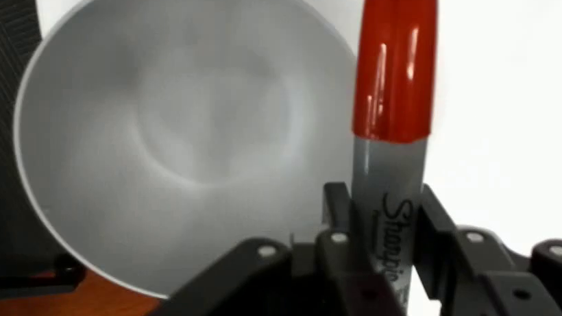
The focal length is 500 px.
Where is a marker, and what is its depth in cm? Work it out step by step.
Position in the image: (397, 32)
Endpoints: (353, 119), (429, 126)
Apparent size = sqrt((429 - 353)^2 + (126 - 119)^2) = 76 px
Actual size: about 2.1 cm
Distance from the camera = focal length * actual size / apparent size = 500 * 2.1 / 76 = 13.8 cm
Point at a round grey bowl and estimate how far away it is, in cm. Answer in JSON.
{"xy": [184, 140], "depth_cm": 30.1}
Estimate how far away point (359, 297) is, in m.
0.096
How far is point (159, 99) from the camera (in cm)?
29.0
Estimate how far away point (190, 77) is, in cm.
28.8
